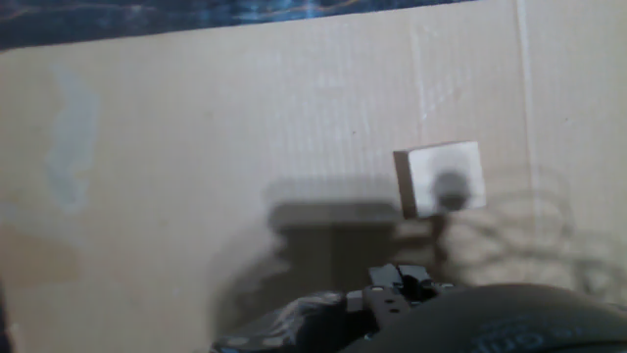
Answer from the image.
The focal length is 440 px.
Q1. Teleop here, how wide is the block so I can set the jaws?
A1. 6.4 cm

